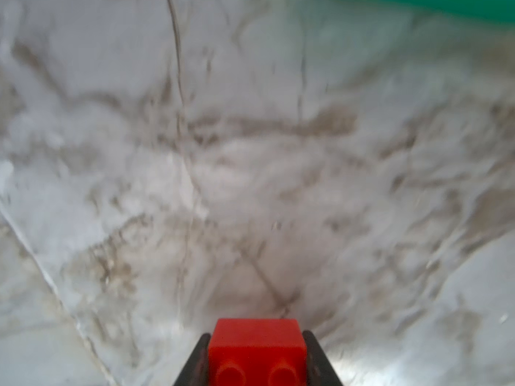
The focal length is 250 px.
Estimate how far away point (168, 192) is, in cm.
12.2
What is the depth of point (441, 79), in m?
0.105
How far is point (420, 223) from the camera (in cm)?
10.8
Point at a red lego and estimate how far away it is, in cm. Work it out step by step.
Pixel: (257, 348)
Opposite edges: (209, 367), (306, 367)
Size in pixels = 306 - 209 = 97 px
True size ≈ 2.9 cm
Depth = focal length × true size / size in pixels = 250 × 2.9 / 97 = 7.5 cm
